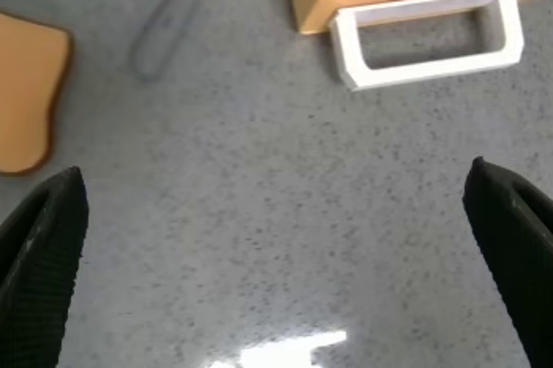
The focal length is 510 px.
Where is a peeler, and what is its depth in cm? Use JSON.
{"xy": [166, 29], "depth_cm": 38.7}
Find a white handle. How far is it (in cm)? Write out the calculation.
Position in the image: (495, 0)
Edges: (335, 51), (520, 26)
Span in pixels = sqrt((520 - 335)^2 + (51 - 26)^2) = 187 px
True span: about 14.8 cm
Depth = focal length * true span / span in pixels = 510 * 14.8 / 187 = 40.4 cm
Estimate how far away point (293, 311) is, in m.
0.41
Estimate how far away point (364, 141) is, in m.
0.42
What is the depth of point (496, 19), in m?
0.40
